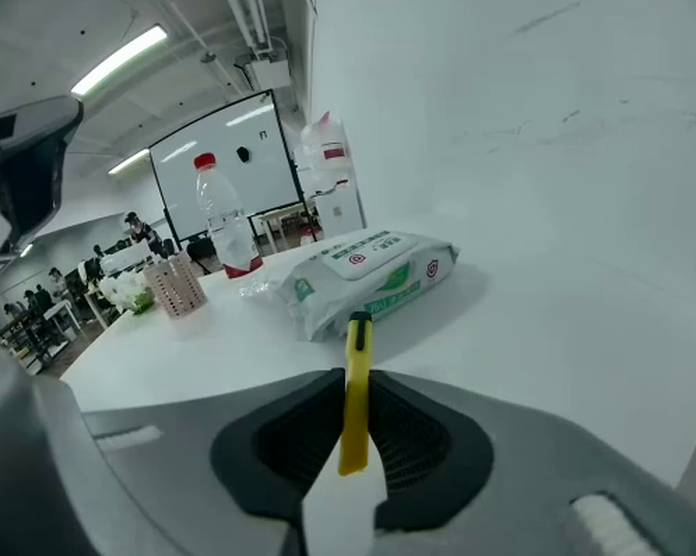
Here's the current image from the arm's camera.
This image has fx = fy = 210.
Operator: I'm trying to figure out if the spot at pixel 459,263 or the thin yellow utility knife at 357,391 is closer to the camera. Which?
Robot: the thin yellow utility knife at 357,391
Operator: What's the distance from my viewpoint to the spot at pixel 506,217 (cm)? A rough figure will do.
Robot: about 30 centimeters
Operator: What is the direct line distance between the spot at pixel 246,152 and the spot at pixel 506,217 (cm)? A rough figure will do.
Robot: about 165 centimeters
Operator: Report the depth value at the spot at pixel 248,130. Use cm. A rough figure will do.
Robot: about 127 centimeters
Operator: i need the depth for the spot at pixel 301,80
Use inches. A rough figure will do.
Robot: about 100 inches
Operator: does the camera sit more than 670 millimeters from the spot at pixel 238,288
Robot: no
